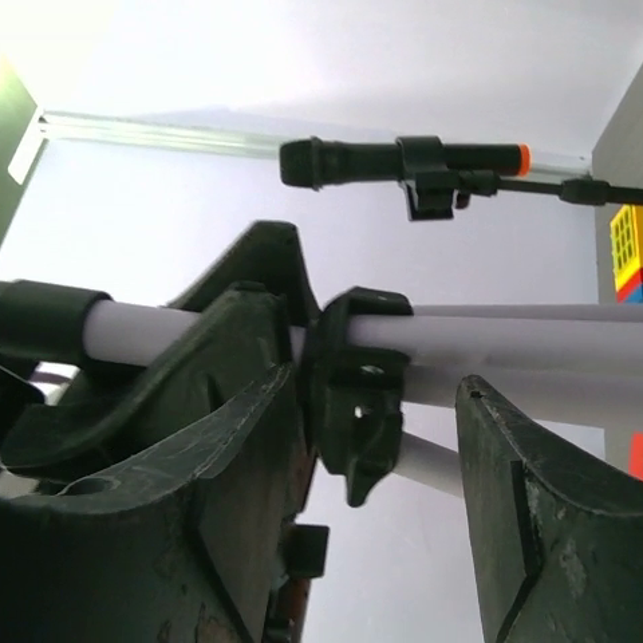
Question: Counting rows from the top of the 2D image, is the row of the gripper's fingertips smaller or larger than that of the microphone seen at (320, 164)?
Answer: larger

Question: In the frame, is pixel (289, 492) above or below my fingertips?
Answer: below

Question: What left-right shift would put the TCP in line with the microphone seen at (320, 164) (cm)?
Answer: left 5.6

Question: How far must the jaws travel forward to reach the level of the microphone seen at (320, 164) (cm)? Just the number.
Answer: 36.1

